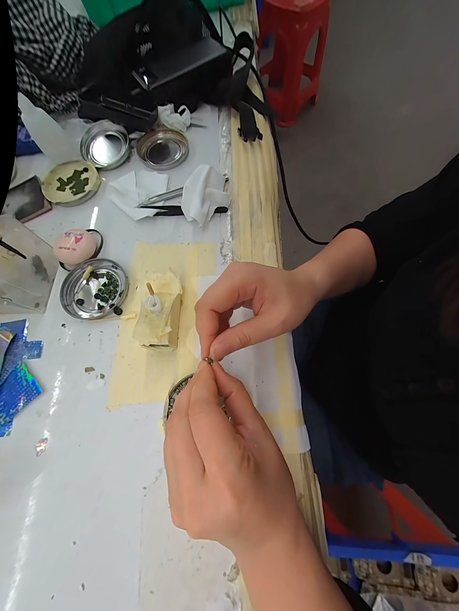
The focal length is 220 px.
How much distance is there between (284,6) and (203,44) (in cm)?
136.8

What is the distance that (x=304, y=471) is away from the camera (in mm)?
206

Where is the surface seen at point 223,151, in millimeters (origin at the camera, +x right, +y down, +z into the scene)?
(-10, -242, 339)

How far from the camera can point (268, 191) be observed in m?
0.30

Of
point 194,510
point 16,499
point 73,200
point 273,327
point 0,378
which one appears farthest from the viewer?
point 73,200

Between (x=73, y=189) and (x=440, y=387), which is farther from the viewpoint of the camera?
(x=73, y=189)

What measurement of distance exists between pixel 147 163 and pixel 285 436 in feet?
1.34

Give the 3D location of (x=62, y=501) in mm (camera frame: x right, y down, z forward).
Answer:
(-159, 187, 206)

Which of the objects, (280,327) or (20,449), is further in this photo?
(20,449)

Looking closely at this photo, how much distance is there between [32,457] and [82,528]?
84 millimetres

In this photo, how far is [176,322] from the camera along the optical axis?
0.25 m

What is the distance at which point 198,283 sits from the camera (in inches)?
10.60

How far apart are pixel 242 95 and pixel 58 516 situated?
594mm

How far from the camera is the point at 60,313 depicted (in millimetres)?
264

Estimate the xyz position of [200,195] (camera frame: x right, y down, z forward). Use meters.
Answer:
(-0.036, -0.137, 0.270)

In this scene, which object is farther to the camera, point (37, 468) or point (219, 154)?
point (219, 154)

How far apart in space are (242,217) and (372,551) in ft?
1.89

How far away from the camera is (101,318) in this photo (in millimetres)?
258

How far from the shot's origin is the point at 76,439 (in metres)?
0.22

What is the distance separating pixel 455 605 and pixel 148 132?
3.014ft

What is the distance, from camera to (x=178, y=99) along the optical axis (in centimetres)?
35.1

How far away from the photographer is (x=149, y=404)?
0.23 m

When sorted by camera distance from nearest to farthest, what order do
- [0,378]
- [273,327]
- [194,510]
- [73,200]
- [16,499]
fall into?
[194,510], [273,327], [16,499], [0,378], [73,200]
